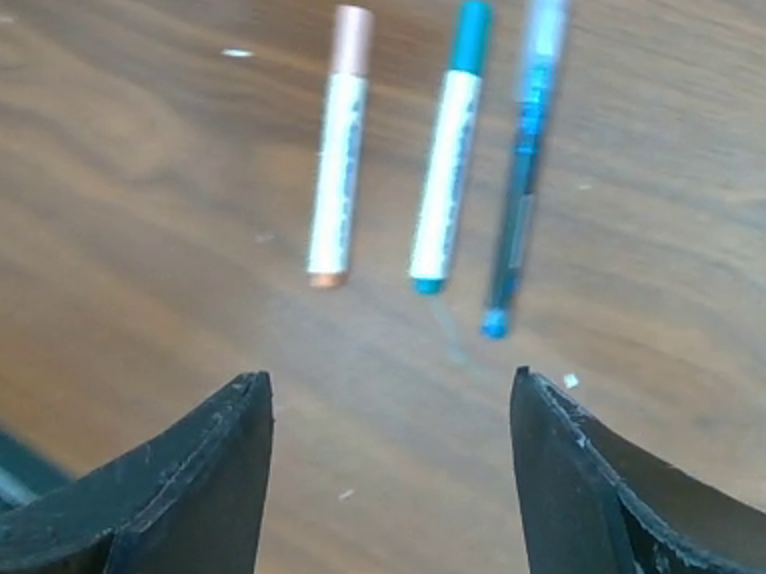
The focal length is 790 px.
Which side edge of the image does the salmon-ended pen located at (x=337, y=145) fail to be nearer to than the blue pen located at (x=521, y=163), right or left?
right
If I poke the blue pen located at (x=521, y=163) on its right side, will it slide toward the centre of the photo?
yes
